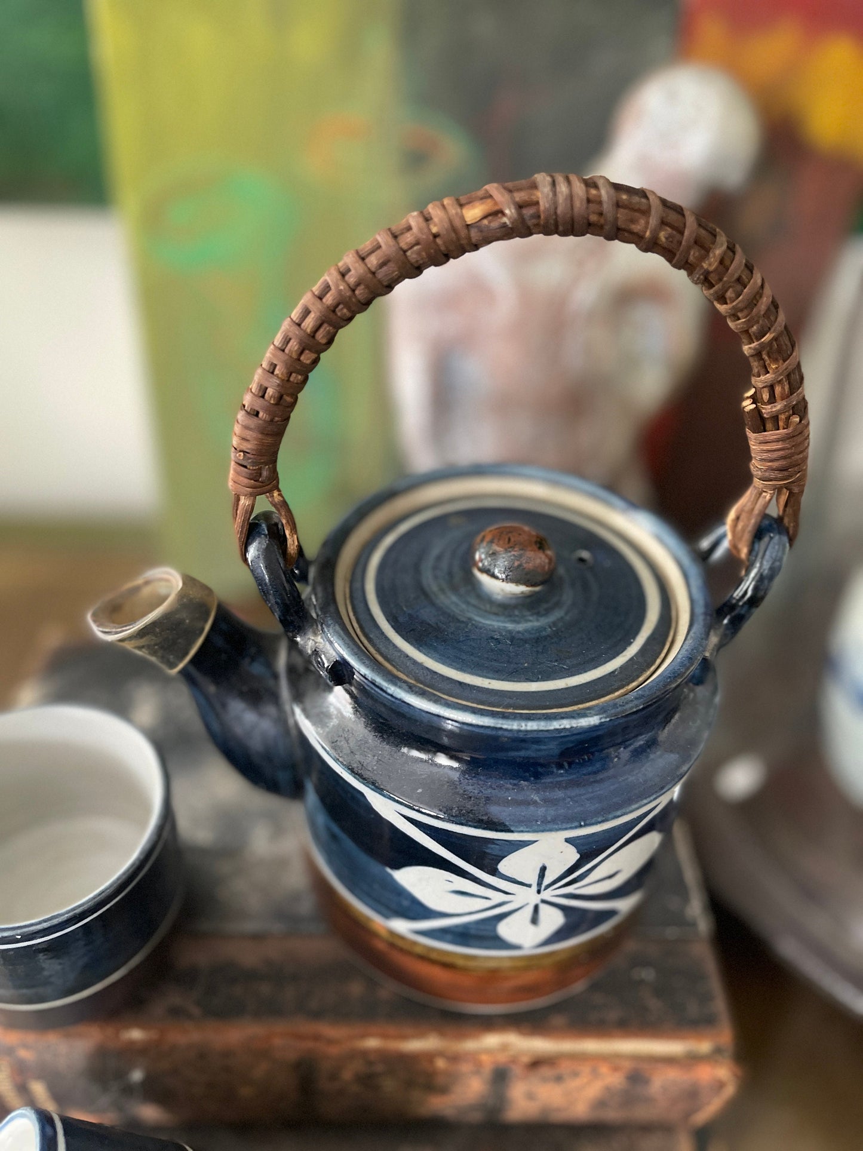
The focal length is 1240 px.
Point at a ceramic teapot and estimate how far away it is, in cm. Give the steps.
Position in the image: (482, 635)
Opposite edges: (402, 981), (597, 181)
Size in the image = sqrt((597 - 402)^2 + (981 - 181)^2) = 823 px
Physical size ≈ 20.5 cm
Distance from the camera = focal length * physical size / size in the image = 1240 * 20.5 / 823 = 30.9 cm
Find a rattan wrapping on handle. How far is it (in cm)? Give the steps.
Position in the image: (542, 219)
Opposite edges: (280, 330), (786, 325)
Size in the image = sqrt((786 - 280)^2 + (330 - 325)^2) = 506 px
Physical size ≈ 11.3 cm
Distance from the camera = focal length * physical size / size in the image = 1240 * 11.3 / 506 = 27.7 cm
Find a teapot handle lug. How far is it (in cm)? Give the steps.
Position in the image: (290, 597)
Opposite edges: (253, 518), (336, 686)
Size in the image = sqrt((336 - 253)^2 + (686 - 518)^2) = 187 px
Physical size ≈ 4.6 cm
Distance from the camera = focal length * physical size / size in the image = 1240 * 4.6 / 187 = 30.5 cm
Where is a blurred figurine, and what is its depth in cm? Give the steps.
Position in the image: (571, 310)
Opposite edges: (423, 469), (743, 92)
Size in the image = sqrt((743 - 423)^2 + (469 - 92)^2) = 494 px
Physical size ≈ 20.1 cm
Distance from the camera = focal length * physical size / size in the image = 1240 * 20.1 / 494 = 50.5 cm
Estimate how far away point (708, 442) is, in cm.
59.0
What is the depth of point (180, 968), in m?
0.361
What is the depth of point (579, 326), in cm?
49.7
